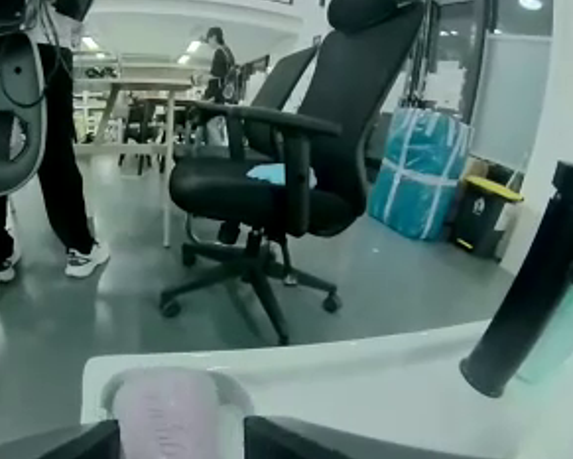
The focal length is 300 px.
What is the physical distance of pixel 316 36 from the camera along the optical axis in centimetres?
457.2

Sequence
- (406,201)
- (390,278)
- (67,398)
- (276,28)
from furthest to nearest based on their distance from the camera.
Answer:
(276,28), (406,201), (390,278), (67,398)

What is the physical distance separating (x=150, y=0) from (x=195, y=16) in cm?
74.0

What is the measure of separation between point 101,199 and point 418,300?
1.895 metres

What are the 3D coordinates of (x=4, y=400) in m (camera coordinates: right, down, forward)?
(-0.603, 0.382, 0.390)

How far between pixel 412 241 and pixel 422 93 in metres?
2.122

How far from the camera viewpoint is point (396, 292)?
139.5 cm

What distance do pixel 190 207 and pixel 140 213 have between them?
1.070 m

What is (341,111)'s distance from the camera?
870 mm

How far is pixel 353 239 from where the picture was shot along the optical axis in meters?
1.920

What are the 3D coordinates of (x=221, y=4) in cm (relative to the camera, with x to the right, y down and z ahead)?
(-76.0, -360.6, 425.1)

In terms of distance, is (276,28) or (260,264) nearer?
(260,264)

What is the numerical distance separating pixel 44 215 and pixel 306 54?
1572 millimetres

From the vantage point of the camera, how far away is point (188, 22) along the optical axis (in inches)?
171.90

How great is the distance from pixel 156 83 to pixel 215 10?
4.371 metres

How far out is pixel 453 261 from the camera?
79.55 inches

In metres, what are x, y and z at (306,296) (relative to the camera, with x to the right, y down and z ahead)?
(0.082, 0.255, 1.166)

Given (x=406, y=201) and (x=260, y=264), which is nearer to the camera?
(x=260, y=264)

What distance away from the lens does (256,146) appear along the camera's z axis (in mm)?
1510

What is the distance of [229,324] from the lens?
891 mm

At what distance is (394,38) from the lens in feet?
2.481

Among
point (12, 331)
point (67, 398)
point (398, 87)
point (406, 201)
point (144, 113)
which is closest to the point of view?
point (67, 398)

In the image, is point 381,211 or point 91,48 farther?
point 91,48
